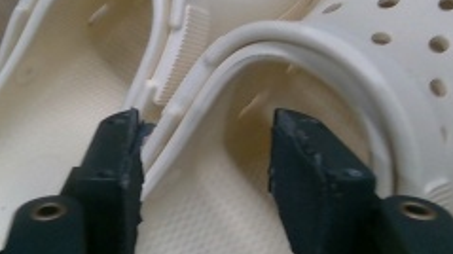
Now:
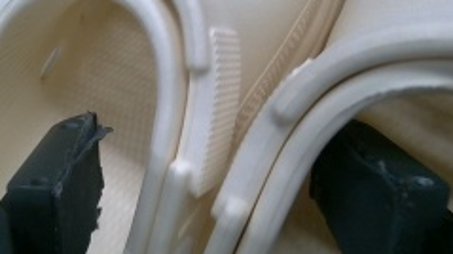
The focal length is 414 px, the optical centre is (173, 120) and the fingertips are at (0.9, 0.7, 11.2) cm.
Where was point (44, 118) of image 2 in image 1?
[84, 52]
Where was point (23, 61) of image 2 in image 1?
[79, 6]
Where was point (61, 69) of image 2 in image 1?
[104, 21]
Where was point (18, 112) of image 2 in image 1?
[67, 41]
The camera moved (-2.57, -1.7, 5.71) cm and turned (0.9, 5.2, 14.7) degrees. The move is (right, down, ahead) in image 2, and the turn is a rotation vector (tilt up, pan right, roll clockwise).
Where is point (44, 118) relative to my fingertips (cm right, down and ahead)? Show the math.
Same point in image 1: (84, 52)
Lens distortion: small
Without the rotation = (84, 52) rotated by (-0.9, -5.2, -14.7) degrees = (30, 87)
Disparity in y = 87 − 118 = -31 px
Pixels from centre = 87 − 120 = -33 px
Depth = (focal length × move down − pixels from centre × move ahead) / disparity = (414 × (-1.7) − (-33) × 5.71) / (-31) = (-703.8 − (-188.43)) / (-31) = -515.37 / (-31) = 16.6 cm
Right of the camera = (x − centre x) × depth / focal length = (44 − 173) × 16.6 / 414 = -5.2 cm
Down from the camera = (y − centre y) × depth / focal length = (118 − 120) × 16.6 / 414 = -0.1 cm
Offset = (right, down, depth) − fingertips = (-5.2, -0.1, 16.6) − (0.9, 0.7, 11.2) = (-6.1, -0.8, 5.4) cm
Between the fingers? no
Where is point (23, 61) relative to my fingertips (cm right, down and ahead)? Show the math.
Same point in image 1: (79, 6)
Lens distortion: small
Without the rotation = (79, 6) rotated by (-0.9, -5.2, -14.7) degrees = (13, 43)
Disparity in y = 43 − 61 = -18 px
Pixels from centre = 43 − 120 = -77 px
Depth = (focal length × move down − pixels from centre × move ahead) / disparity = (414 × (-1.7) − (-77) × 5.71) / (-18) = (-703.8 − (-439.67)) / (-18) = -264.13 / (-18) = 14.7 cm
Right of the camera = (x − centre x) × depth / focal length = (23 − 173) × 14.7 / 414 = -5.3 cm
Down from the camera = (y − centre y) × depth / focal length = (61 − 120) × 14.7 / 414 = -2.1 cm
Offset = (right, down, depth) − fingertips = (-5.3, -2.1, 14.7) − (0.9, 0.7, 11.2) = (-6.2, -2.8, 3.5) cm
Between the fingers? no
